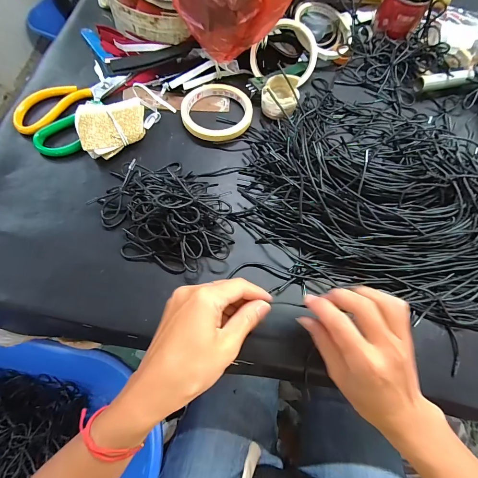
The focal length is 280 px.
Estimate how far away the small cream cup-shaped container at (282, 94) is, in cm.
37.4
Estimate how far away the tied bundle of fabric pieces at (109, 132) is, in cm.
35.7
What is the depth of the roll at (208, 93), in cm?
38.1
